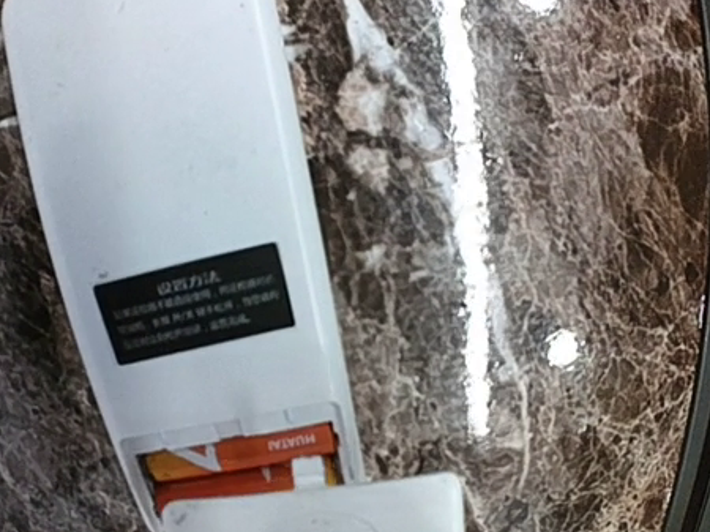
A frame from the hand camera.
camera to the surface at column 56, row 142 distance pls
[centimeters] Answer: 8.9 cm
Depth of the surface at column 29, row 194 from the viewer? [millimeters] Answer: 106 mm
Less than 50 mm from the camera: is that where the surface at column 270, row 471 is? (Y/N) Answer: N
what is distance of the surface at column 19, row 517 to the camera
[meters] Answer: 0.122 m
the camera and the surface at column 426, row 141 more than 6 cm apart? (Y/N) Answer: Y
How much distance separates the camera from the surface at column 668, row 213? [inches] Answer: 5.1 in
